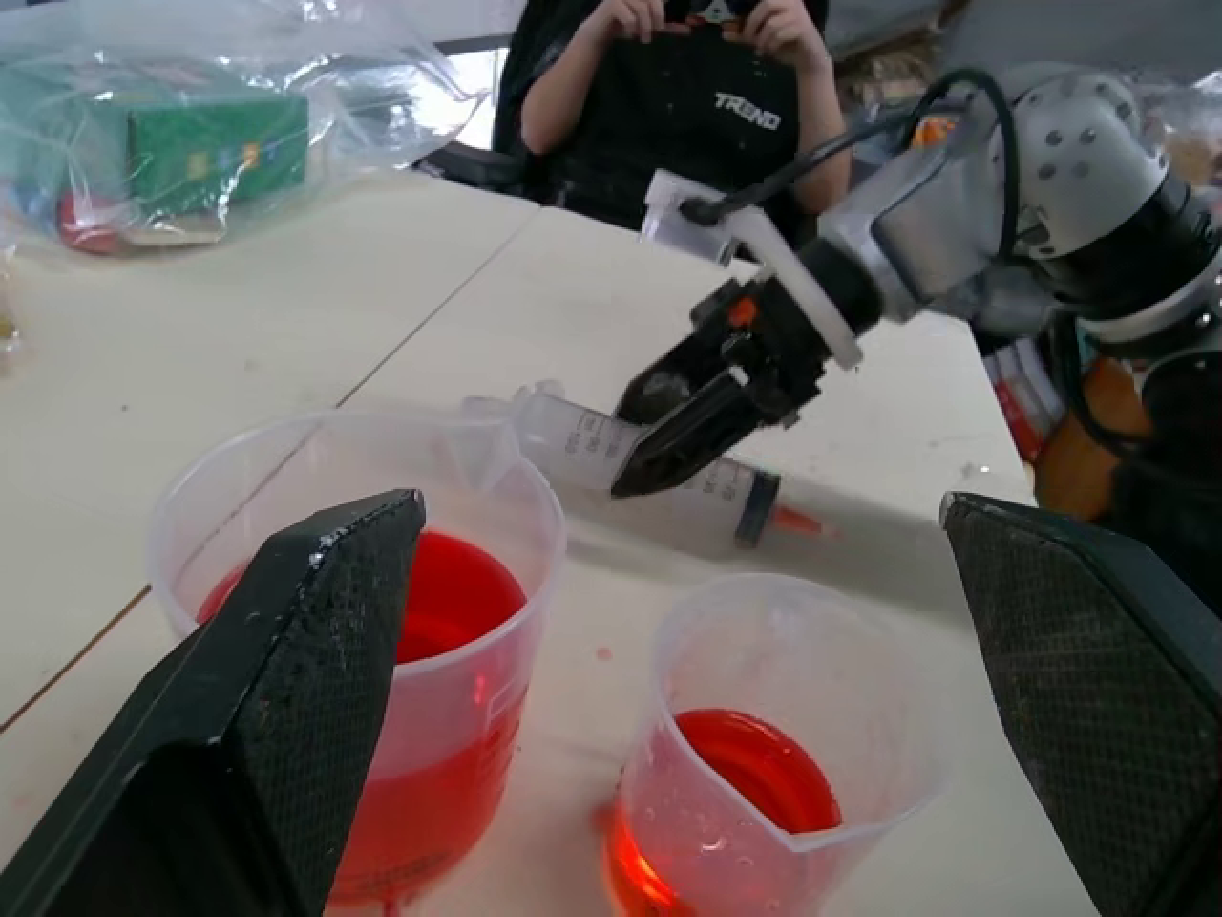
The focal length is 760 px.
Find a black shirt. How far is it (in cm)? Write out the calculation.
Pixel: (694, 106)
Endpoints: (536, 168), (791, 72)
Size in the image = sqrt((791 - 536)^2 + (168 - 72)^2) = 272 px
Real size: about 37.3 cm
Depth = focal length * real size / size in the image = 760 * 37.3 / 272 = 104.2 cm
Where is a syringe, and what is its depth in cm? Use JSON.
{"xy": [575, 444], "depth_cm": 34.4}
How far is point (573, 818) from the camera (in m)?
0.240
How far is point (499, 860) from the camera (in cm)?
22.5
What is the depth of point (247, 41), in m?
0.564
